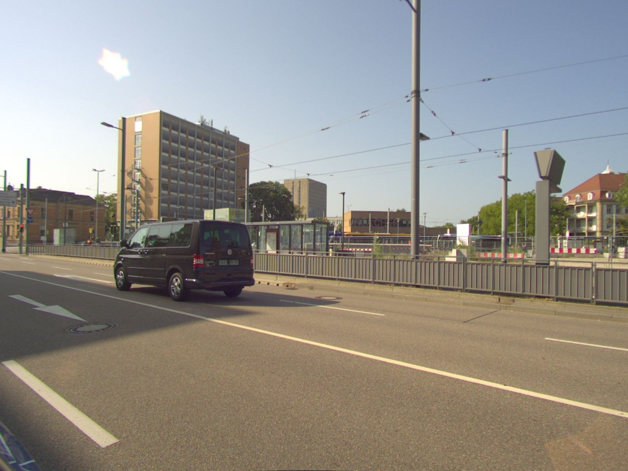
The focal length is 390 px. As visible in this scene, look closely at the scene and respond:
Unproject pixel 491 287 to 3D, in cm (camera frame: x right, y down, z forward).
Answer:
(460, 133, 1025)

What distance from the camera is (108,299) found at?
30.6 ft

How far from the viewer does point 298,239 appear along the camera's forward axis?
29087 millimetres

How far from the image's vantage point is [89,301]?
907 centimetres

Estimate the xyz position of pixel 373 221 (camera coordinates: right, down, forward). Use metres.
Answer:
(11.62, -2.58, 77.09)

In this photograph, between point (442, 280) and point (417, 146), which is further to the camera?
point (417, 146)

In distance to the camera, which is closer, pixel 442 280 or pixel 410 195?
pixel 442 280

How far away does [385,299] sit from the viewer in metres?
11.3

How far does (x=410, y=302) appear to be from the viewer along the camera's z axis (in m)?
10.6

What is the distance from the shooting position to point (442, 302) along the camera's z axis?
10.4 m

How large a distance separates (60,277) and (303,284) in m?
9.95

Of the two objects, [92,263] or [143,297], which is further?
[92,263]

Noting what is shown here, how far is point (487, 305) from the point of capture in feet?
31.8

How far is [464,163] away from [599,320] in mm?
14056

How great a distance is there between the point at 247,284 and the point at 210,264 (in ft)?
3.44

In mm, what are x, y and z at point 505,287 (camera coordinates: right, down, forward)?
(4847, 1279, 10013)

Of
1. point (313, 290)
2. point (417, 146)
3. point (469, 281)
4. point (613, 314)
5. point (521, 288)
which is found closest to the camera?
point (613, 314)

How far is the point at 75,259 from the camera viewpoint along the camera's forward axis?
2850 cm

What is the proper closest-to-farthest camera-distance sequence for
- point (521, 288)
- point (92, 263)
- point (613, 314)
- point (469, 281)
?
1. point (613, 314)
2. point (521, 288)
3. point (469, 281)
4. point (92, 263)

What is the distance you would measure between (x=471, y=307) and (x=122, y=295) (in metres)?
9.01

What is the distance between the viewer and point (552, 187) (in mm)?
9753

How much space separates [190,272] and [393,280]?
6083mm

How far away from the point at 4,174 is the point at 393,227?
61139 millimetres
